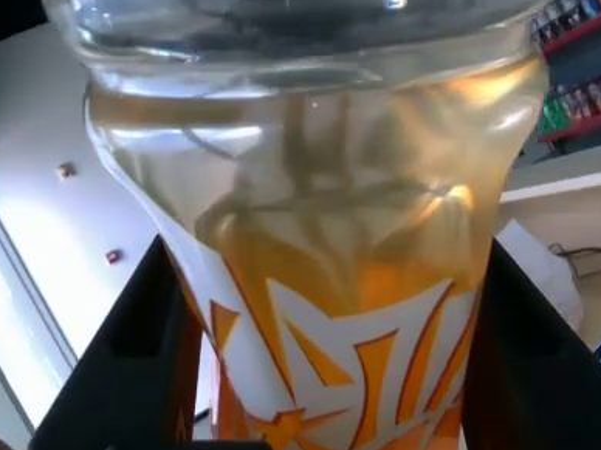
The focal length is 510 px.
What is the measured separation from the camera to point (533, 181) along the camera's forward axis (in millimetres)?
900

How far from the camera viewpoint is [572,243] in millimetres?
976

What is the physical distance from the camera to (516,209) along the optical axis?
1070 mm

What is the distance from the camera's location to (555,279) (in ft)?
2.332

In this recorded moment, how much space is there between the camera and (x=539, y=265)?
2.383ft
